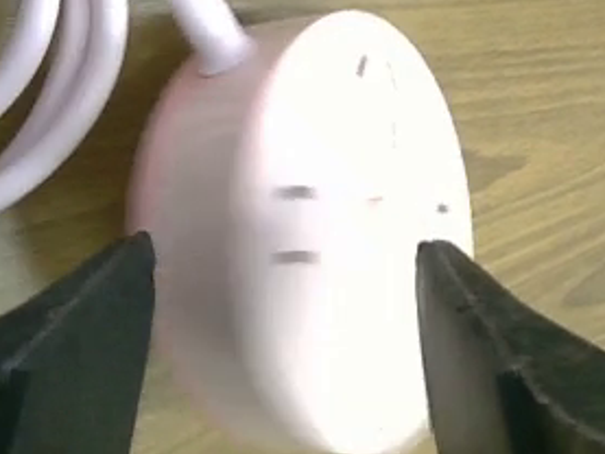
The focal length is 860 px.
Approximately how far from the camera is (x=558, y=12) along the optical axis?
0.29 metres

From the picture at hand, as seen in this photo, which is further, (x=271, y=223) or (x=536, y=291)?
(x=536, y=291)

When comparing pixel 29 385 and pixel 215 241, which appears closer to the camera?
pixel 29 385

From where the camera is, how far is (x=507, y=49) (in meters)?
0.28

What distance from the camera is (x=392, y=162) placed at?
0.644 ft

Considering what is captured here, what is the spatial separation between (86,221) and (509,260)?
0.17 m

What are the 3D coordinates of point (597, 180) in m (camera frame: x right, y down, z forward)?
(0.115, -0.018, 0.329)

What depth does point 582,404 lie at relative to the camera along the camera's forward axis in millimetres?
78

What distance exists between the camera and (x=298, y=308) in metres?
0.18

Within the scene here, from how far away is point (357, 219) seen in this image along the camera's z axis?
0.19m

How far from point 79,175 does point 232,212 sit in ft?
0.15

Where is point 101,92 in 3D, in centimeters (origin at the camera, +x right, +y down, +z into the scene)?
(-4.0, -2.7, 17.2)

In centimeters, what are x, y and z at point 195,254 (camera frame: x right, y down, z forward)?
(-2.1, 0.5, 17.4)

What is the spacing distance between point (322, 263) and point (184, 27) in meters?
0.06

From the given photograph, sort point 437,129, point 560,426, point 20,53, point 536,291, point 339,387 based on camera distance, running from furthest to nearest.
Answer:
1. point 536,291
2. point 437,129
3. point 339,387
4. point 20,53
5. point 560,426

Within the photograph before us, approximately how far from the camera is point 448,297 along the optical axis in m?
0.12

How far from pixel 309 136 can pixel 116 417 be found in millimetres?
74

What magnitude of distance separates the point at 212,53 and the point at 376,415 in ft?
0.29

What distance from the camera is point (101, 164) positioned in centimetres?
19.6

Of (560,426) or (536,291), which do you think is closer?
(560,426)

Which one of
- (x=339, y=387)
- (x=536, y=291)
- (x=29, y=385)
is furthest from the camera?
(x=536, y=291)

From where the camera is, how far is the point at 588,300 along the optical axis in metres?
0.35

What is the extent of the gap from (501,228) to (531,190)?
0.02 meters
